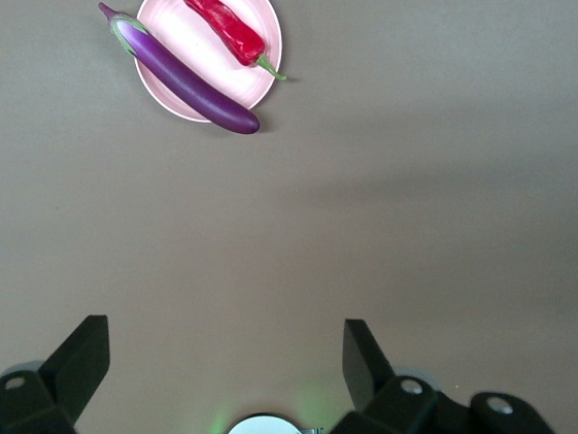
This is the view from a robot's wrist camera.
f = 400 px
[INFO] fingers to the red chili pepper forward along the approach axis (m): 0.363
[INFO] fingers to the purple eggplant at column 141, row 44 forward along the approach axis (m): 0.348
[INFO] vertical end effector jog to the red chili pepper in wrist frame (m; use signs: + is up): 0.227
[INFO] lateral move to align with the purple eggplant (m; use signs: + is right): -0.126
